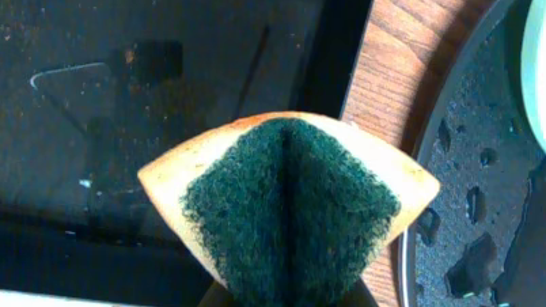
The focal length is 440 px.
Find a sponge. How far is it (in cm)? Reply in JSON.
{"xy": [287, 193], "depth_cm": 7.5}
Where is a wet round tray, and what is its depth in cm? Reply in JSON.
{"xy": [541, 264], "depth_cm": 27.2}
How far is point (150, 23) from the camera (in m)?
0.20
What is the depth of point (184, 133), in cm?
20.3
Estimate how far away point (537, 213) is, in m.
0.27
